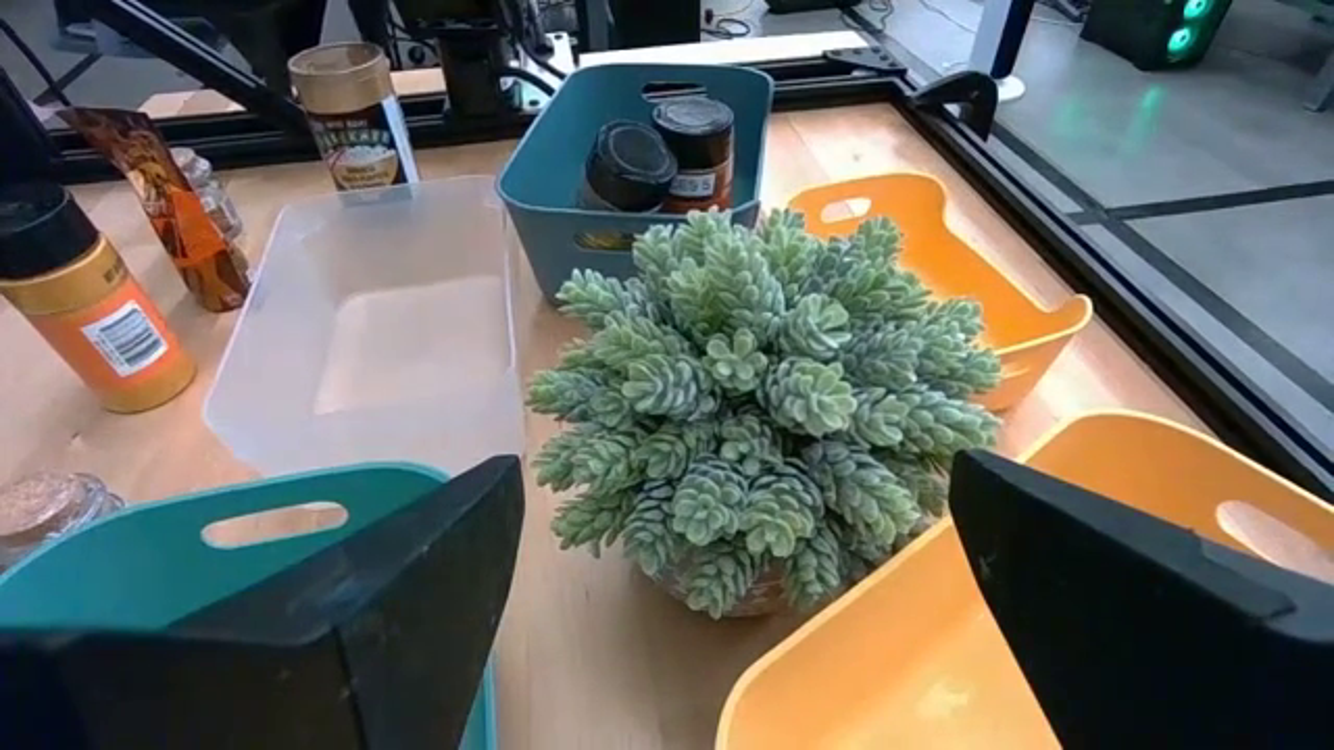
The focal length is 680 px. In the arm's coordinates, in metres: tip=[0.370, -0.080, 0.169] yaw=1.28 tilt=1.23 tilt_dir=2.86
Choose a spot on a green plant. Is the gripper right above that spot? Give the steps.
Green plant: at (751, 407)
Where the gripper would land: (713, 717)
Error right in the image ≈ 0.013 m
Error up in the image ≈ 0.072 m
Image right, in the arm's axes = (cos(yaw), sin(yaw)) = (cos(1.28), sin(1.28)) = (0.287, 0.958)
Image up, in the arm's axes = (-sin(yaw), cos(yaw)) = (-0.958, 0.287)
Move = error right × image right + error up × image up = 0.013 × (0.287, 0.958) + 0.072 × (-0.958, 0.287) = (-0.065, 0.033) m
Target = tip + move = (0.370, -0.080) + (-0.065, 0.033) = (0.305, -0.047) m
Distance to move = √((-0.065)² + 0.033²) = 0.073 m
Lined up (within 0.02 m)? 0.073 ≥ 0.02, so no
